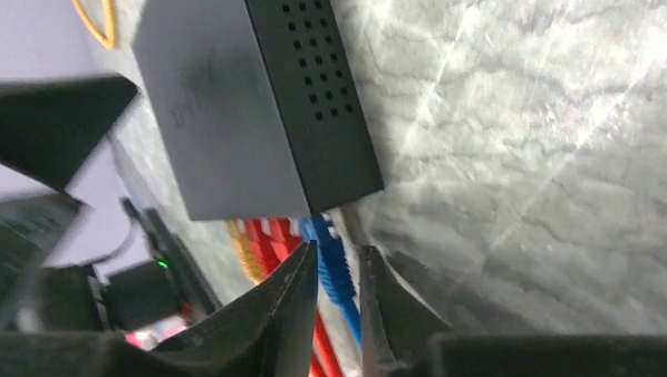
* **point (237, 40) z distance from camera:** 13.9 centimeters
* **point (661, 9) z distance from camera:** 6.7 centimeters
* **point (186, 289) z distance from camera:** 45.0 centimeters
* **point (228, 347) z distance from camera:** 7.2 centimeters
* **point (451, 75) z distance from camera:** 10.6 centimeters
